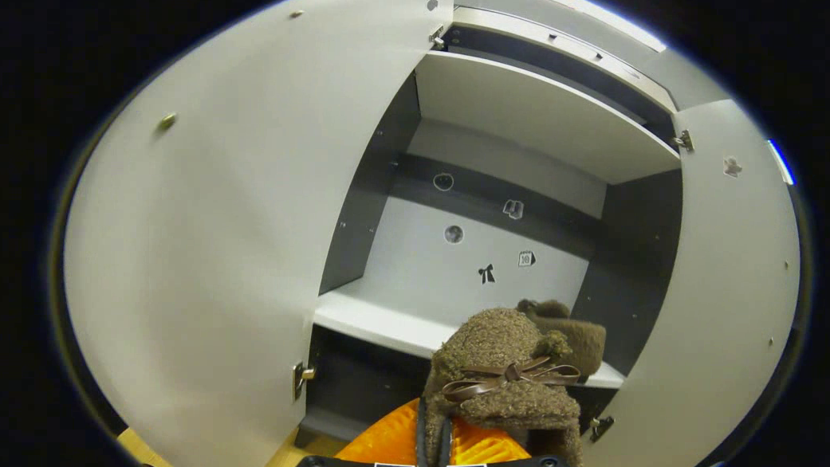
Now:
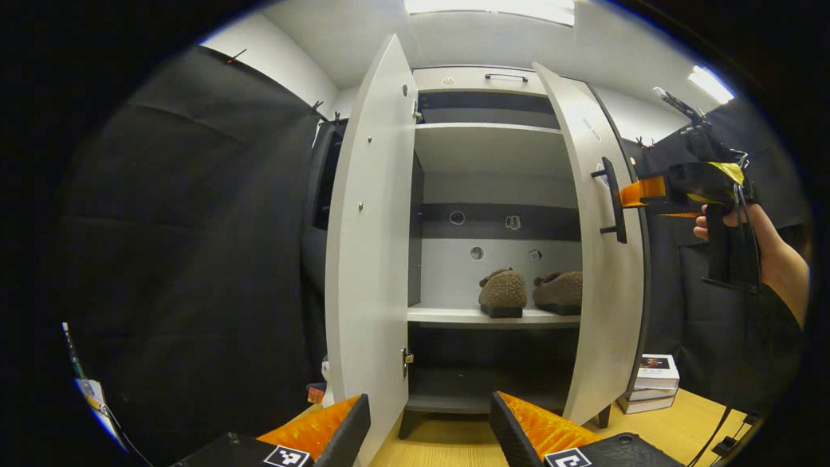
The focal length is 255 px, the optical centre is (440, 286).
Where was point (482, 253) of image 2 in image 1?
[461, 236]
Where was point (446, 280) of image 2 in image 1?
[405, 259]
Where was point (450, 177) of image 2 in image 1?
[452, 129]
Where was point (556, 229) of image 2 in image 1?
[564, 235]
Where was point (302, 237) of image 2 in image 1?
hidden
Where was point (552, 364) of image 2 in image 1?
hidden
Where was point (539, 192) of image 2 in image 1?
[559, 182]
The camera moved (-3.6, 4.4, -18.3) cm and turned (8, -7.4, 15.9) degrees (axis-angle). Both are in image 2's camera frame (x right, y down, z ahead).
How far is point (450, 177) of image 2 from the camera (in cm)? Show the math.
Same point in image 1: (452, 129)
Lens distortion: too large to triangulate
Depth ~ 71.9 cm
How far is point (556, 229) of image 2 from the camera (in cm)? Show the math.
Same point in image 1: (564, 235)
Lens distortion: too large to triangulate
Depth ~ 70.3 cm
